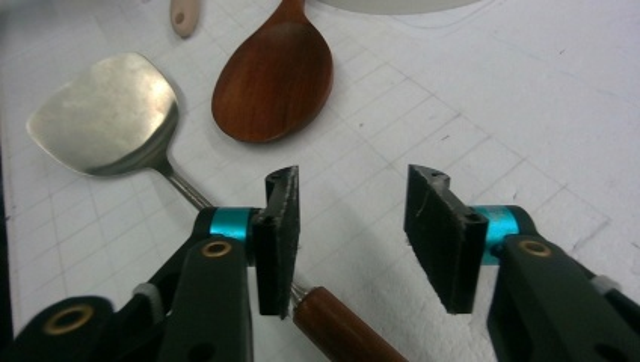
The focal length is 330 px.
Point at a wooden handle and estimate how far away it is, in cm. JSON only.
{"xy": [184, 18], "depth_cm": 25.2}
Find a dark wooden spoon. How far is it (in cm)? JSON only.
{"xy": [272, 91], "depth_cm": 19.7}
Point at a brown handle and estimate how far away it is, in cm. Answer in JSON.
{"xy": [344, 338], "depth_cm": 10.9}
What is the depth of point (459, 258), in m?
0.07
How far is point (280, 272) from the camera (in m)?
0.07
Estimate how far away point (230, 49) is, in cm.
24.1
